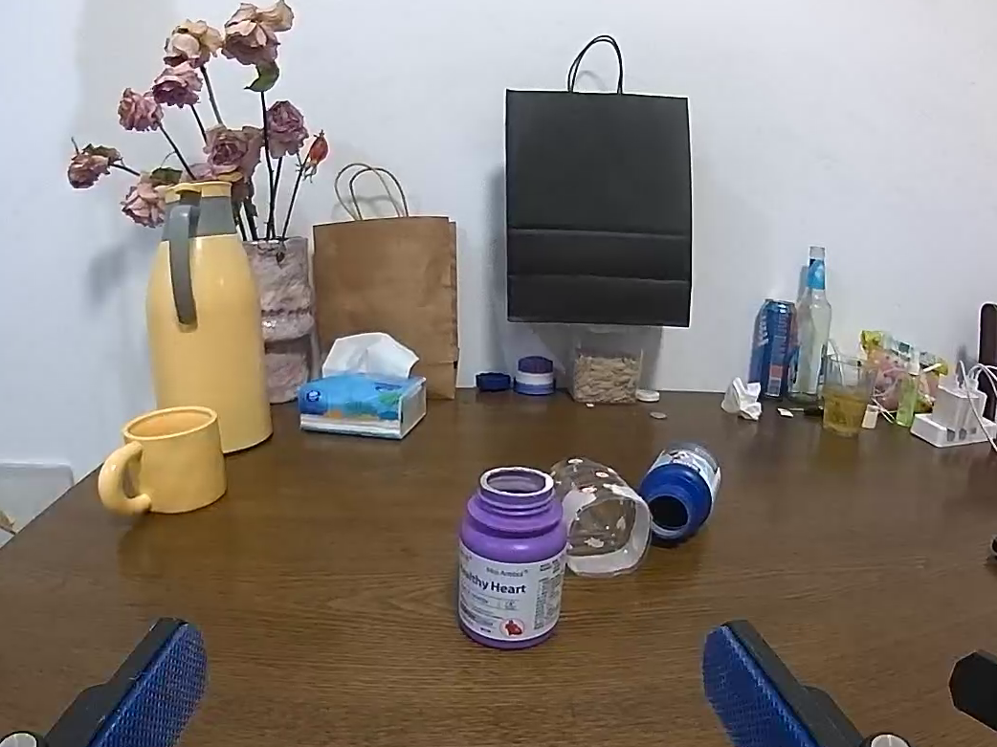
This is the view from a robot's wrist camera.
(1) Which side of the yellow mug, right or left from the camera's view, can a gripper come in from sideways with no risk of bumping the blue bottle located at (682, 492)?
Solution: Left.
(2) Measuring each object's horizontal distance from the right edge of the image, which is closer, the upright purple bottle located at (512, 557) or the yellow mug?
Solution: The upright purple bottle.
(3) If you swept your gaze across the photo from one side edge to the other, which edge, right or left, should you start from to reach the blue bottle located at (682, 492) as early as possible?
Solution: Right.
